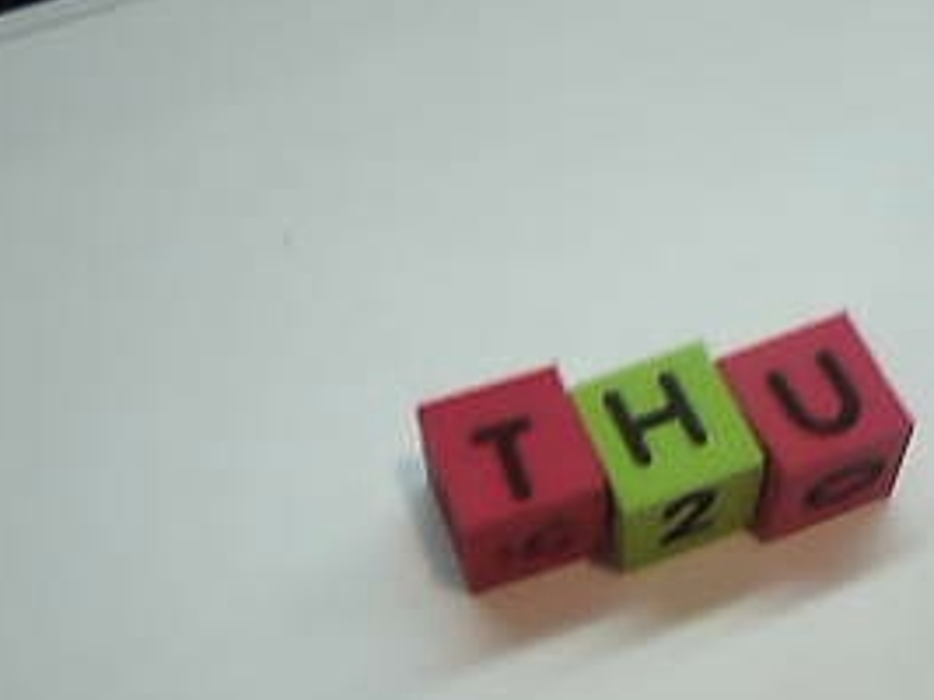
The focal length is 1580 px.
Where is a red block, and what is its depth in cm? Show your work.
Pixel: (827, 414)
Endpoints: (784, 334), (846, 509)
Apparent size = sqrt((846 - 784)^2 + (509 - 334)^2) = 186 px
Real size: about 6.5 cm
Depth = focal length * real size / apparent size = 1580 * 6.5 / 186 = 55.2 cm
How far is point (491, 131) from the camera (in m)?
0.651
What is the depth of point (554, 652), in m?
0.534
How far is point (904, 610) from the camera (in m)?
0.543
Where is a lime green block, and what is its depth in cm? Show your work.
Pixel: (673, 439)
Endpoints: (640, 367), (702, 541)
Apparent size = sqrt((702 - 640)^2 + (541 - 367)^2) = 185 px
Real size: about 6.3 cm
Depth = focal length * real size / apparent size = 1580 * 6.3 / 185 = 53.8 cm
